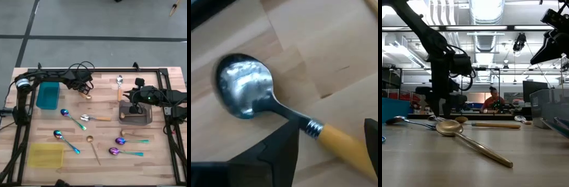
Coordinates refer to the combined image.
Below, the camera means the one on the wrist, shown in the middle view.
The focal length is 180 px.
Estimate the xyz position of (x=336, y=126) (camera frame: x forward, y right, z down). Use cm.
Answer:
(11.1, 3.4, 2.2)

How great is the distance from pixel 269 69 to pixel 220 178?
98mm

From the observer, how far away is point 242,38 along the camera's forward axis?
13.8 cm

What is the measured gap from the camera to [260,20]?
0.437 feet

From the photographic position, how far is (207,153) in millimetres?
147

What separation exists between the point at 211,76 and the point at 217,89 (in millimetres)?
18

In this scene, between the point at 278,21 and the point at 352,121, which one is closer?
the point at 352,121

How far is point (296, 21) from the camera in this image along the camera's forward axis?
0.123 m

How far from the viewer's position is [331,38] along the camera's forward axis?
114mm

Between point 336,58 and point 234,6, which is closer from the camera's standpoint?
point 336,58

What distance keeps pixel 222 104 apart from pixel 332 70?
0.257 feet

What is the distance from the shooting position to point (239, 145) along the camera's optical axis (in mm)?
137

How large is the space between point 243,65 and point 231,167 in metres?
0.095

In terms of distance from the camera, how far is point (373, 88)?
0.103 meters

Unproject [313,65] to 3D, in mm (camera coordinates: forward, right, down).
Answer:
(118, 20, -19)

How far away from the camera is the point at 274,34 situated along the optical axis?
0.423ft

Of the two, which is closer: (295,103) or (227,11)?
(295,103)
